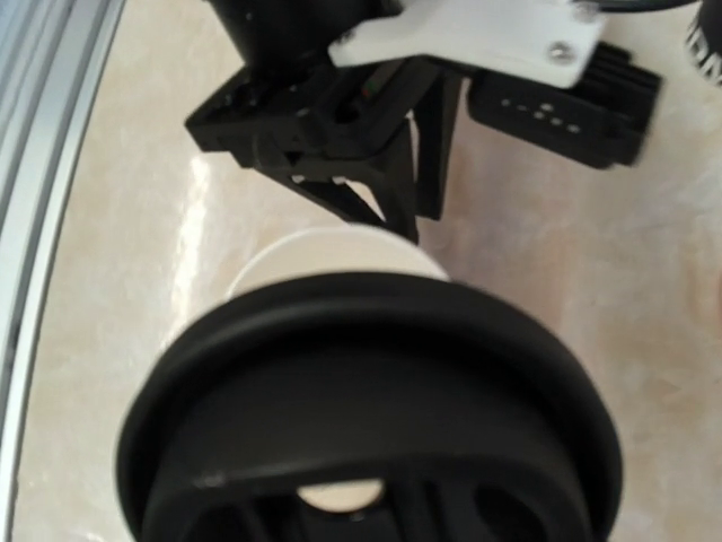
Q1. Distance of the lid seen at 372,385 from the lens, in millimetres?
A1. About 69 mm from the camera.

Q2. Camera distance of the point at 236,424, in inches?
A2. Looks like 2.7 in.

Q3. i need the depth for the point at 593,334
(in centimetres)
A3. I'd say 29.8 cm.

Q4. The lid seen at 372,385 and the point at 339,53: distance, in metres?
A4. My estimate is 0.132 m.

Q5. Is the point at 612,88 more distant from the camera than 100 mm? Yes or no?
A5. Yes.

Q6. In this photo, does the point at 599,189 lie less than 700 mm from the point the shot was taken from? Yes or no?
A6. Yes.

